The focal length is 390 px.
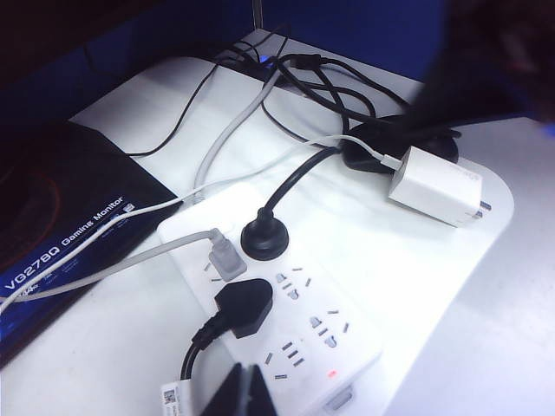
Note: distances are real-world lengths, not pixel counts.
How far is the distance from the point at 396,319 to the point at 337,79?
41.2cm

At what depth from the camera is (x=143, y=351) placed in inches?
11.67

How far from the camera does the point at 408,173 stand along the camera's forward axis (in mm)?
325

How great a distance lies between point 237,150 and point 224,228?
0.131 metres

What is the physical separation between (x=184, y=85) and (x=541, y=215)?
44.4 cm

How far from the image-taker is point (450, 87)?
0.739ft

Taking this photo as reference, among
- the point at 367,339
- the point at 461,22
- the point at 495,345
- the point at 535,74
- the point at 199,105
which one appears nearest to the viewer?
the point at 535,74

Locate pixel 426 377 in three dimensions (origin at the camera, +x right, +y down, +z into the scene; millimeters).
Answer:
(116, 139, 325)

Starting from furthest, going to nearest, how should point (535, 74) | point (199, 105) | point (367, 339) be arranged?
point (199, 105), point (367, 339), point (535, 74)

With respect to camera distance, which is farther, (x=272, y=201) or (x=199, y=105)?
(x=199, y=105)

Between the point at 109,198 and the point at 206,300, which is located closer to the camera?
the point at 206,300

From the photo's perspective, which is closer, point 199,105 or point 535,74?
point 535,74

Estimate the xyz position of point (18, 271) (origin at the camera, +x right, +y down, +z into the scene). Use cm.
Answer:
(-22.1, 5.2, 32.8)

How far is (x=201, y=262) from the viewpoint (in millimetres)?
306

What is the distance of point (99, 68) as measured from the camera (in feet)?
1.589

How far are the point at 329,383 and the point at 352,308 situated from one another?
0.054m

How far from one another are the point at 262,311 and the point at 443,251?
17.1 cm

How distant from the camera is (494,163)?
47.4cm

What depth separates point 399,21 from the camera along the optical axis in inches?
22.12

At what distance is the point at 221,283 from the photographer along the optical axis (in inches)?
11.53

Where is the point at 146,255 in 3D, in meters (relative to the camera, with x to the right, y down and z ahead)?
(-0.088, 0.029, 0.251)

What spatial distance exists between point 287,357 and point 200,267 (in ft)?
0.315

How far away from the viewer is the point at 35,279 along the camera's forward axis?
27.0cm
